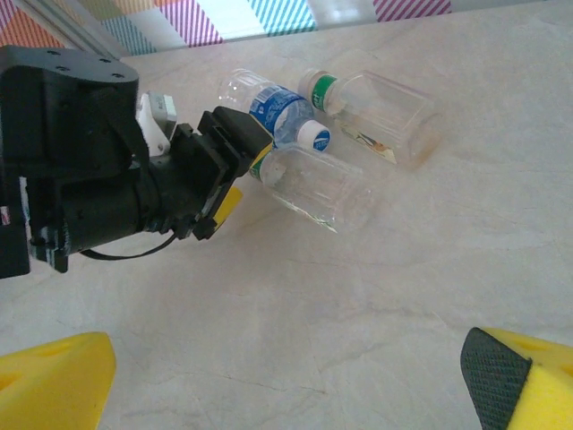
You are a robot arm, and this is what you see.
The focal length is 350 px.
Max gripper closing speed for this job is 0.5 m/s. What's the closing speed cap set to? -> 0.5 m/s
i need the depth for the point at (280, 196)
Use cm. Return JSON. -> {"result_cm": 35.4}
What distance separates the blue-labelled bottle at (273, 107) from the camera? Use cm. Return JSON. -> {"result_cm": 36.8}
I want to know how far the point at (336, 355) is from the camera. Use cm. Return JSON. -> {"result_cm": 30.2}
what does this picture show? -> A black robot arm reaching in beside a group of empty-looking plastic bottles lying on a light surface, seen from a gripper camera.
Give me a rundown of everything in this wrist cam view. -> Three clear plastic bottles are lying close together on a pale, marbled-looking surface, one of them with a blue label and a white cap. A black robot arm with yellow on its gripper reaches in from the left, next to the bottles. Yellow fingertips show at the bottom corners, and there's a strip of colourful striped triangles along the top edge.
